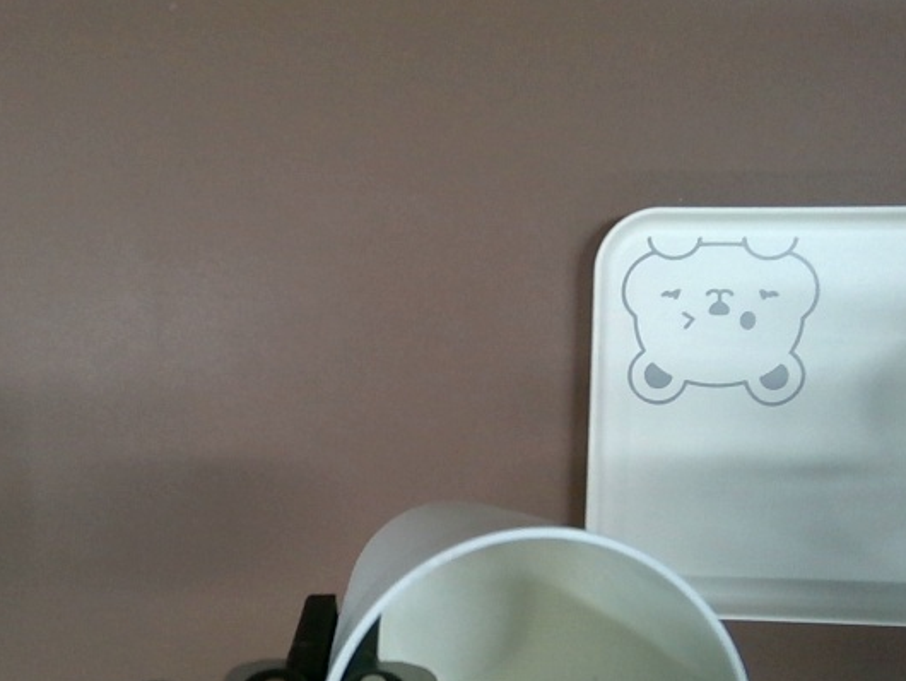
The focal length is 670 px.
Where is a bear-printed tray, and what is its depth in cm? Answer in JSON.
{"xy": [758, 399], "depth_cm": 35.7}
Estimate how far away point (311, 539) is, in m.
0.388
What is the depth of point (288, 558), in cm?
39.0
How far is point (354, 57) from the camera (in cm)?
36.5
